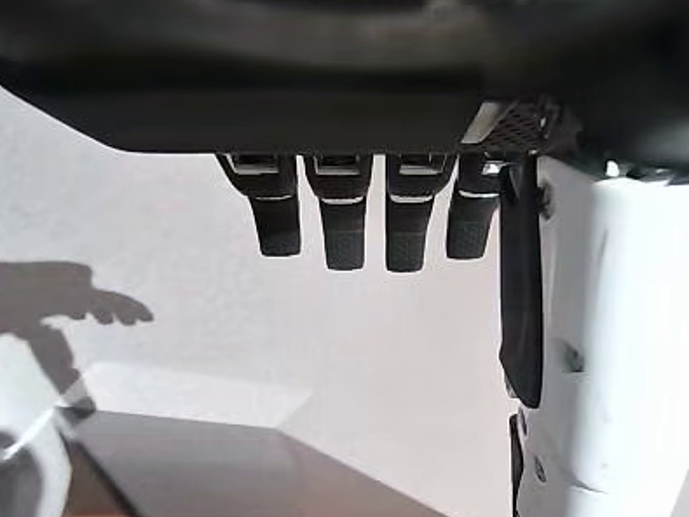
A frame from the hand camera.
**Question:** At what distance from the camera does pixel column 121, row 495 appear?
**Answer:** 0.356 metres.

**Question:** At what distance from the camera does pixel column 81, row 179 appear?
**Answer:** 0.674 metres.

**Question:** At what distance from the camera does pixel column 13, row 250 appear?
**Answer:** 0.618 metres.

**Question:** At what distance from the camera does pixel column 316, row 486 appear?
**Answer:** 0.471 metres.

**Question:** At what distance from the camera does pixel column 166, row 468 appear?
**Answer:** 0.434 metres.

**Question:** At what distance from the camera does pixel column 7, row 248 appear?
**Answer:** 0.617 metres.

